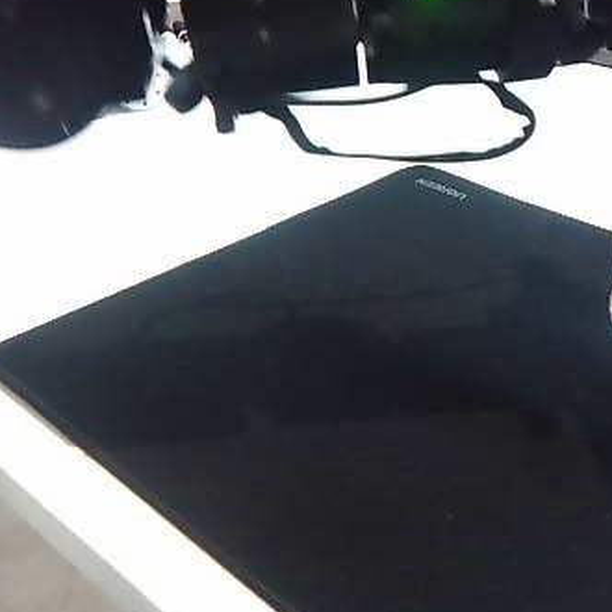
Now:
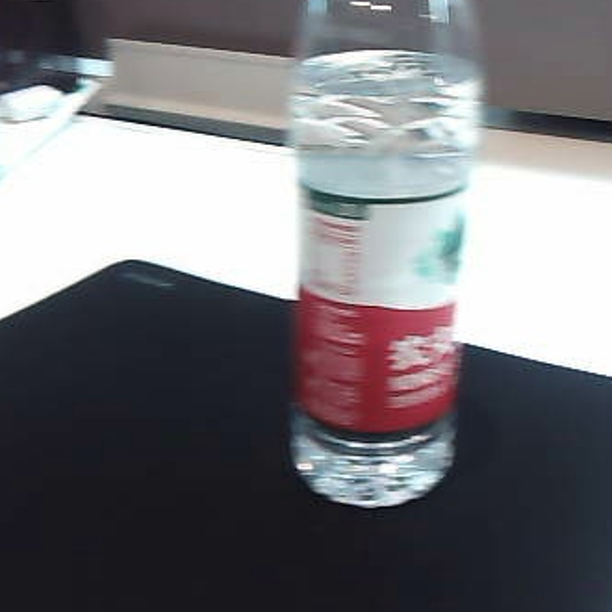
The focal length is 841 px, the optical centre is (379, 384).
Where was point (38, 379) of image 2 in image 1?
[339, 275]
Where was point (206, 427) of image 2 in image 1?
[509, 345]
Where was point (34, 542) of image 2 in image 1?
[346, 434]
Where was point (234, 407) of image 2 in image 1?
[537, 327]
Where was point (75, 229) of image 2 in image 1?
[364, 130]
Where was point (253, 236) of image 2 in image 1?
[545, 152]
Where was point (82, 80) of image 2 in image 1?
out of view
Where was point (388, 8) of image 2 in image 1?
out of view
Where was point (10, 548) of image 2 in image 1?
[323, 435]
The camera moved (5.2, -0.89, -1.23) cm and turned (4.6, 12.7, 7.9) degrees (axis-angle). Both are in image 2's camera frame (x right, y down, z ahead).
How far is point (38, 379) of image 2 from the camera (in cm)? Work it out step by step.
Same point in image 1: (339, 275)
Lens distortion: small
Without the rotation = (339, 275) rotated by (-4.6, -12.7, -7.9) degrees = (138, 360)
Shift in x = 138 - 38 = 100 px
Pixels from centre = 138 - 379 = -241 px
Depth = (focal length * move right - pixels from centre * move ahead) / shift = (841 * 5.2 - (-241) * (-1.23)) / 100 = (4373.2 - 296.43) / 100 = 4076.77 / 100 = 40.8 cm
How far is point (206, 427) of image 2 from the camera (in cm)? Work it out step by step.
Same point in image 1: (509, 345)
Lens distortion: small
Without the rotation = (509, 345) rotated by (-4.6, -12.7, -7.9) degrees = (320, 408)
Shift in x = 320 - 206 = 114 px
Pixels from centre = 320 - 379 = -59 px
Depth = (focal length * move right - pixels from centre * move ahead) / shift = (841 * 5.2 - (-59) * (-1.23)) / 114 = (4373.2 - 72.57) / 114 = 4300.63 / 114 = 37.7 cm
